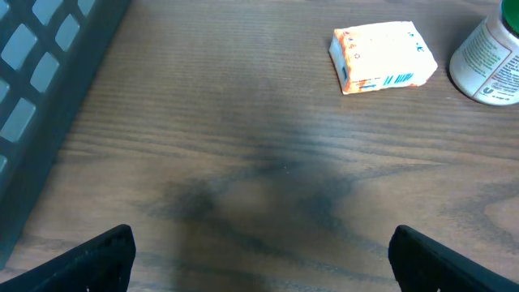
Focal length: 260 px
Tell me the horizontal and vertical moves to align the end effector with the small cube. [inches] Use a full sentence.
Before approaching the small cube, the arm must first move 4 inches right and 2 inches up.

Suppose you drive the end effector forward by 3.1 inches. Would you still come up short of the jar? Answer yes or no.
yes

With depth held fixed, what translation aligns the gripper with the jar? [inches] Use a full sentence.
The alignment correction needed for the jar in the gripper's own frame is 7 inches right and 1 inch up.

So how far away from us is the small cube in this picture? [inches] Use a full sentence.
The range from the camera to the small cube is 8 inches.

